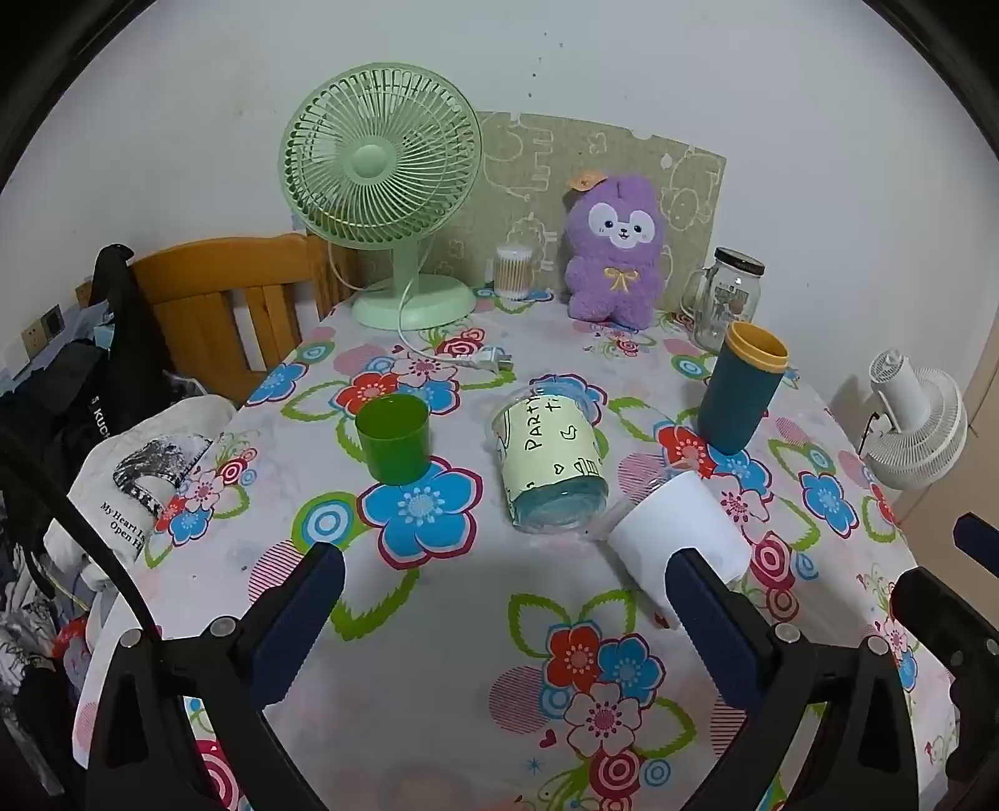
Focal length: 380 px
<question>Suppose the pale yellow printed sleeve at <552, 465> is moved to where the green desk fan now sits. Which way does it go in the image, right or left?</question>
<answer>left</answer>
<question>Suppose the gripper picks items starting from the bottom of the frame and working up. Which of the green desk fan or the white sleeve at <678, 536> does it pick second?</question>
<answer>the green desk fan</answer>
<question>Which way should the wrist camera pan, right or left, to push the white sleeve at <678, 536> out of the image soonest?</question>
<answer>left</answer>
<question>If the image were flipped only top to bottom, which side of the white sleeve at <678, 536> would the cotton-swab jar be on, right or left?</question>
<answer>left</answer>
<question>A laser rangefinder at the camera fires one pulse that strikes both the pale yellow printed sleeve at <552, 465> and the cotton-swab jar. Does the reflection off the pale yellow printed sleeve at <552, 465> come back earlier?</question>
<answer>yes</answer>
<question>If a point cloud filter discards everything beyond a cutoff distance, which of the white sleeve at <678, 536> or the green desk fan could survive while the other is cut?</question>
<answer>the white sleeve</answer>
